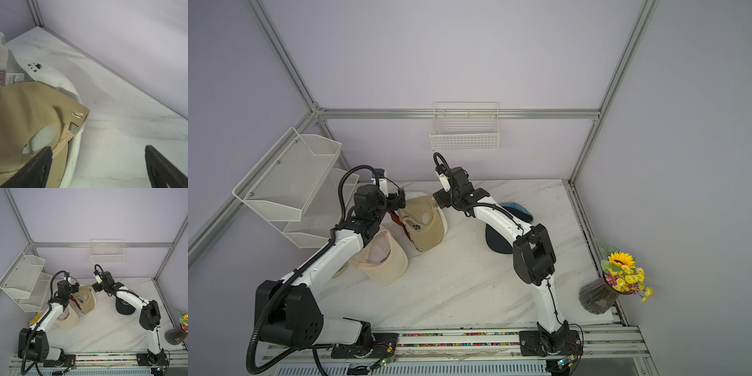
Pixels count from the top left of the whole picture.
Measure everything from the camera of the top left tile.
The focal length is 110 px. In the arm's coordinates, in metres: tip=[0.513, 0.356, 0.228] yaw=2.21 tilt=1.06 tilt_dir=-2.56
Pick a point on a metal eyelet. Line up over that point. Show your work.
Metal eyelet: at (78, 114)
Spot straight below the gripper: (89, 162)
Gap right in the picture ≈ -0.030 m
Gap up in the picture ≈ 0.068 m
Picture right, in the arm's axes = (cos(yaw), sin(yaw)) = (cos(2.21), sin(2.21)) = (-0.597, 0.803)
Picture up, in the arm's axes = (-sin(yaw), cos(yaw)) = (-0.803, -0.597)
Move = gap right × picture right + gap up × picture up = -0.030 × (-0.597, 0.803) + 0.068 × (-0.803, -0.597) = (-0.037, -0.065) m
New position = tip + move = (0.513, 0.356) + (-0.037, -0.065) = (0.476, 0.291) m
Distance to move = √((-0.037)² + (-0.065)²) = 0.075 m
Lined up to begin with (within 0.02 m)? 0.075 ≥ 0.02, so no
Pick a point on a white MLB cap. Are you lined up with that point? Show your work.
White MLB cap: at (53, 76)
Spot straight below the gripper: (89, 162)
Gap right in the picture ≈ -0.093 m
Gap up in the picture ≈ 0.145 m
Picture right, in the arm's axes = (cos(yaw), sin(yaw)) = (cos(2.21), sin(2.21)) = (-0.597, 0.803)
Picture up, in the arm's axes = (-sin(yaw), cos(yaw)) = (-0.803, -0.597)
Move = gap right × picture right + gap up × picture up = -0.093 × (-0.597, 0.803) + 0.145 × (-0.803, -0.597) = (-0.061, -0.161) m
New position = tip + move = (0.513, 0.356) + (-0.061, -0.161) = (0.452, 0.195) m
Distance to move = √((-0.061)² + (-0.161)²) = 0.172 m
Lined up (within 0.02 m)? 0.172 ≥ 0.02, so no
